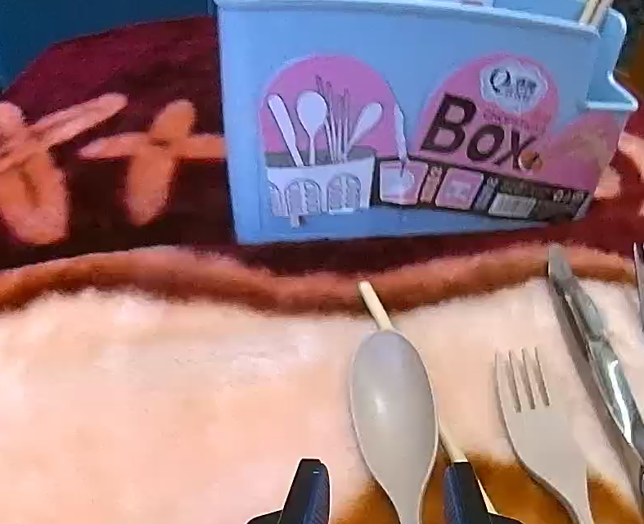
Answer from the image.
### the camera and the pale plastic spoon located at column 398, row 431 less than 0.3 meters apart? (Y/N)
Y.

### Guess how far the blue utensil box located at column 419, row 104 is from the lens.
0.183 meters.

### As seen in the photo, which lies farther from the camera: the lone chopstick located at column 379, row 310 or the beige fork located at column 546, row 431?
The lone chopstick.

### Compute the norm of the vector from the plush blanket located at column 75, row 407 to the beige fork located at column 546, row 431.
0.166 meters.

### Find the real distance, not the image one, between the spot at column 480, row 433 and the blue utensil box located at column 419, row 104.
0.122 meters.

